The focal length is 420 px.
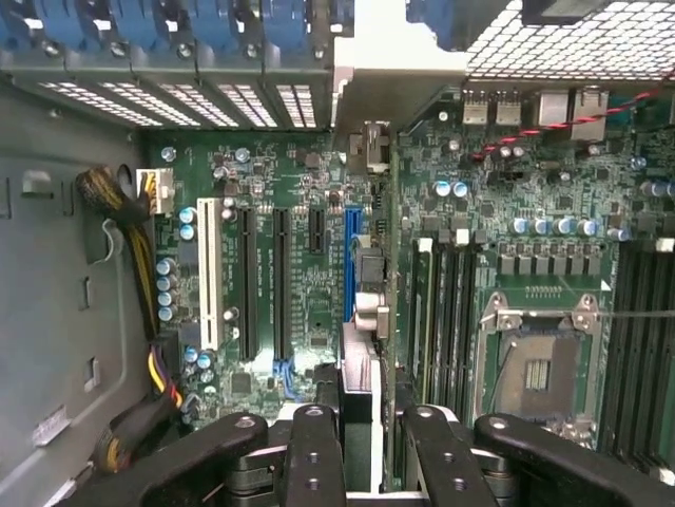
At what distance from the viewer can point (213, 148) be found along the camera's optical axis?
235 millimetres

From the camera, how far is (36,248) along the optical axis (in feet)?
0.51

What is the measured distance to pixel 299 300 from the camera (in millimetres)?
247

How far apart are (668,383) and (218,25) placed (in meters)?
0.31

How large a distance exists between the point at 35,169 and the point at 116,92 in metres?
0.04

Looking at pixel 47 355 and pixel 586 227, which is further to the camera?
pixel 586 227

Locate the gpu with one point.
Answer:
[364,317]

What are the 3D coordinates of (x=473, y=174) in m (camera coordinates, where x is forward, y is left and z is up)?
(0.239, -0.079, 0.048)

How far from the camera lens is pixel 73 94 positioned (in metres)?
0.15

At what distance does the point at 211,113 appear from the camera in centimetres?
19.0

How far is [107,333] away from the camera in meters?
0.20

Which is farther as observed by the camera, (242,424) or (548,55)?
(548,55)

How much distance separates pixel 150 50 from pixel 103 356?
0.15 m

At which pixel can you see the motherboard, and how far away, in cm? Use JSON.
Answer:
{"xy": [284, 191], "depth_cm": 23.9}

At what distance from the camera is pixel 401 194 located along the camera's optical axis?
9.45 inches

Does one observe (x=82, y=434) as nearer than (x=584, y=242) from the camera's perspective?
Yes

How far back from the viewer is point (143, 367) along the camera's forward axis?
24.0cm

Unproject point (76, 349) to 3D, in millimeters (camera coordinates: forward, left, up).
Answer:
(181, 114, -40)

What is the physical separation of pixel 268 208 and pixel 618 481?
0.654ft
